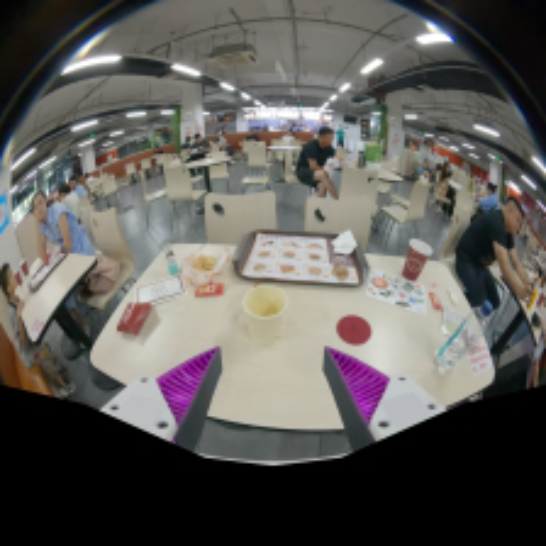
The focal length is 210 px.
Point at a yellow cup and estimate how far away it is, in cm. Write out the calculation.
Pixel: (264, 308)
Opposite edges: (265, 286), (265, 342)
Span in the image = 342 - 286 = 56 px
Actual span ≈ 12.1 cm
Distance from the camera = focal length * actual span / span in the image = 210 * 12.1 / 56 = 45.4 cm
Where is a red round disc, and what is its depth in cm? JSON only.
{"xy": [354, 330], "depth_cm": 47.9}
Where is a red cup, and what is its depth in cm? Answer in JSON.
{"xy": [420, 252], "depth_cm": 54.5}
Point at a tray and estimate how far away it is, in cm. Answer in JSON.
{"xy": [357, 259], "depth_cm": 68.0}
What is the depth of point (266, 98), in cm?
580.7
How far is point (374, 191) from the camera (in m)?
1.66
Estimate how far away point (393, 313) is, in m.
0.51
